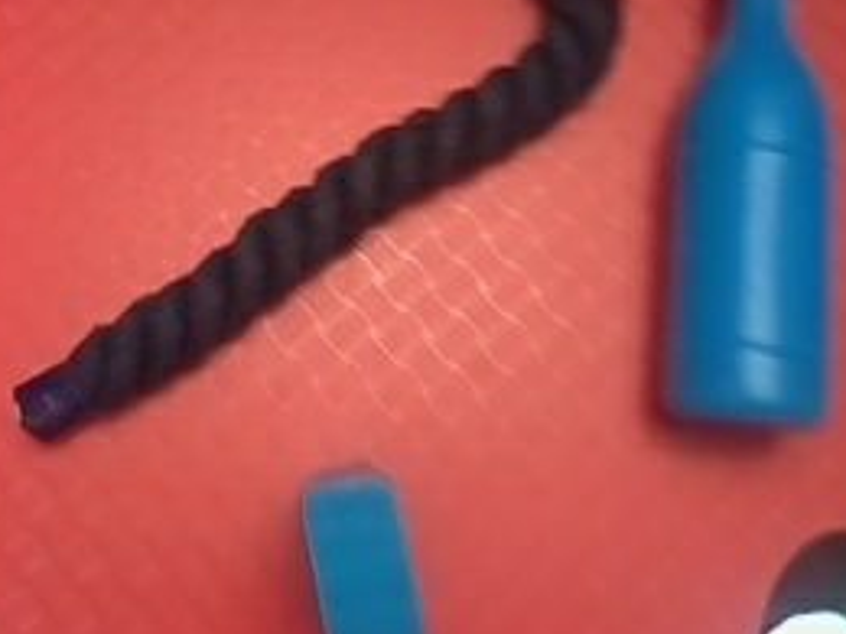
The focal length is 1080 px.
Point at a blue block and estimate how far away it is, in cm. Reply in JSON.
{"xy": [369, 577], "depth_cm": 17.3}
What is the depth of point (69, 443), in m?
0.233
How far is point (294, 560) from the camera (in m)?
0.229
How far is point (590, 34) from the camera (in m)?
0.237
